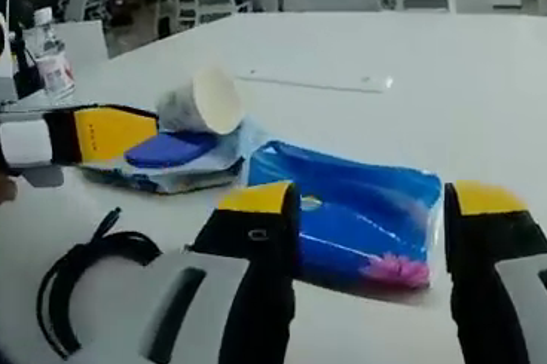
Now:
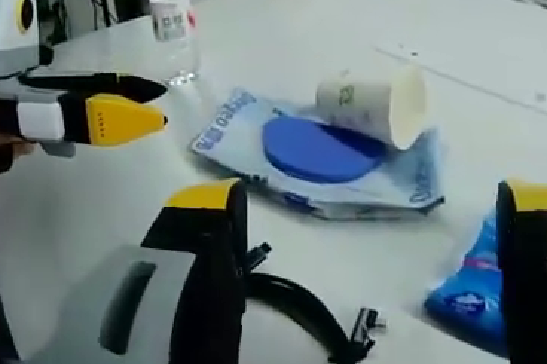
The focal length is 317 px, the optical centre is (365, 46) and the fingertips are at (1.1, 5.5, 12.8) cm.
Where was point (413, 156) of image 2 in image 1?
[232, 139]
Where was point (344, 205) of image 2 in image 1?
[173, 177]
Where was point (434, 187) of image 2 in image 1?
[239, 153]
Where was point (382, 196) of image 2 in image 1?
[201, 166]
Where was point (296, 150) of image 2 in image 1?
[145, 150]
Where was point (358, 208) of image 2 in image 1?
[185, 178]
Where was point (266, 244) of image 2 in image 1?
[119, 207]
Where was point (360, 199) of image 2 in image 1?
[183, 169]
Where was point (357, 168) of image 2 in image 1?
[185, 152]
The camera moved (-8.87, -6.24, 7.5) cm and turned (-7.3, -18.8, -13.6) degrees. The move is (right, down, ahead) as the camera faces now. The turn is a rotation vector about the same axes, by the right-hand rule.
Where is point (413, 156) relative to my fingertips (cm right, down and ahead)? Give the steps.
In image 1: (232, 139)
Lens distortion: large, but it mostly cancels out here
Without the rotation = (232, 139) rotated by (7.3, 18.8, 13.6) degrees = (333, 72)
Disparity in y = 72 − 156 = -84 px
Pixels from centre = 72 − 46 = 26 px
Depth = (focal length × move down − pixels from centre × move ahead) / disparity = (317 × (-6.24) − 26 × 7.5) / (-84) = (-1978.08 − 195) / (-84) = -2173.08 / (-84) = 25.9 cm
Right of the camera ≈ 4.1 cm
Down from the camera ≈ 9.6 cm
From the fingertips = (right, down, depth) − fingertips = (4.1, 9.6, 25.9) − (1.1, 5.5, 12.8) = (3.0, 4.1, 13.1) cm
Is that point where the fingertips would close? no
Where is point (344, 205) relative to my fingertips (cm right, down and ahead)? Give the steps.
In image 1: (173, 177)
Lens distortion: large, but it mostly cancels out here
Without the rotation = (173, 177) rotated by (7.3, 18.8, 13.6) degrees = (282, 89)
Disparity in y = 89 − 205 = -116 px
Pixels from centre = 89 − 46 = 43 px
Depth = (focal length × move down − pixels from centre × move ahead) / disparity = (317 × (-6.24) − 43 × 7.5) / (-116) = (-1978.08 − 322.5) / (-116) = -2300.58 / (-116) = 19.8 cm
Right of the camera ≈ -1.5 cm
Down from the camera ≈ 11.0 cm
From the fingertips = (right, down, depth) − fingertips = (-1.5, 11.0, 19.8) − (1.1, 5.5, 12.8) = (-2.6, 5.5, 7.0) cm
Is that point where the fingertips would close? no
